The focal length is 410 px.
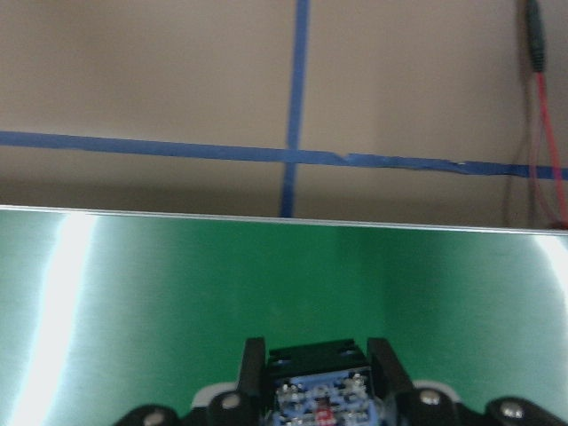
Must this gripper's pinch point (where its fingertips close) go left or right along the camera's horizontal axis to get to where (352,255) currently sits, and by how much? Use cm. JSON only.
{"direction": "right", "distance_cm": 2.8}

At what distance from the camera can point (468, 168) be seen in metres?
0.32

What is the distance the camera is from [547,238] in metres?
0.25

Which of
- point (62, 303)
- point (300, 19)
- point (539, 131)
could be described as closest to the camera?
point (62, 303)

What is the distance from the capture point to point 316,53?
300mm

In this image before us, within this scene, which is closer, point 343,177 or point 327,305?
point 327,305

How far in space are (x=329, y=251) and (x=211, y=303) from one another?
0.08m

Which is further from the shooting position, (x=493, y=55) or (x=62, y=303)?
(x=493, y=55)

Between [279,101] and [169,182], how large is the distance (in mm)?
99

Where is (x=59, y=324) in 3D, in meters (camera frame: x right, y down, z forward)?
(-0.130, 0.064, 0.237)

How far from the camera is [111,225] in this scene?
0.23 m

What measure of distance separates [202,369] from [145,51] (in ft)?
0.72

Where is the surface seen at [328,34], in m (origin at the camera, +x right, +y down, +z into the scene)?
(0.031, -0.130, 0.299)

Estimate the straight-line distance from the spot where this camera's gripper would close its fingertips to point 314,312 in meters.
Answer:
0.09

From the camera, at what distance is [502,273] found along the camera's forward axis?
0.25 metres

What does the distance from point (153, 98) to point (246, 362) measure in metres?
0.22

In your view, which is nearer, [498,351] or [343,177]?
[498,351]

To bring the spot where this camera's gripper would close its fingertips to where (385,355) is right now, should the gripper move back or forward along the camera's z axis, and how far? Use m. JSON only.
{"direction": "back", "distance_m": 0.020}

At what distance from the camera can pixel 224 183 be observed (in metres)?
0.30

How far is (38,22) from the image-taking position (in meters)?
0.29

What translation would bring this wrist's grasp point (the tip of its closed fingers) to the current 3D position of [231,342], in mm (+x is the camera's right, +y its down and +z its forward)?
(-44, 19, 84)

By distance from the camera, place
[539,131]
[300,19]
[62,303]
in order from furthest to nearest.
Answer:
[539,131] → [300,19] → [62,303]

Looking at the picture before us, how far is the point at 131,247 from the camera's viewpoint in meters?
0.24

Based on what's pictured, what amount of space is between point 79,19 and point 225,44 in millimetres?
103

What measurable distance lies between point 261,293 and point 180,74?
16.7cm

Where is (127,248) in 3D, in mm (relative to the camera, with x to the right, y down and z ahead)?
(-91, 20, 236)

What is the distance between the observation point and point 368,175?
0.31 meters
